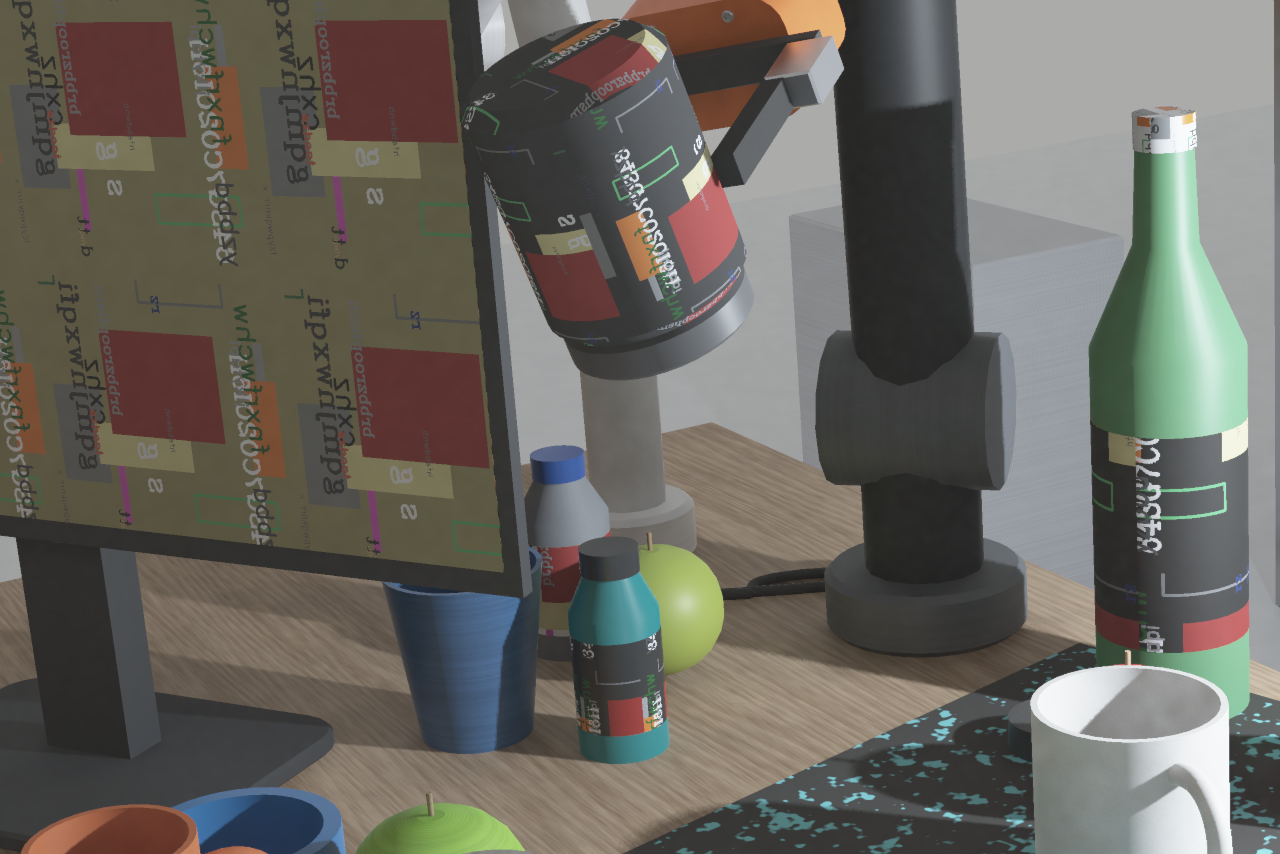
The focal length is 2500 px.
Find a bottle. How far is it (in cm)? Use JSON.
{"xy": [1170, 436], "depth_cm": 119.6}
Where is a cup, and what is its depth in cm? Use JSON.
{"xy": [469, 662], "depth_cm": 125.2}
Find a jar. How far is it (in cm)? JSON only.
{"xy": [611, 198], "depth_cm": 86.6}
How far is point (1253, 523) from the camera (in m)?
3.711
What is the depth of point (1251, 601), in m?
3.411
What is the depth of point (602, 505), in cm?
138.2
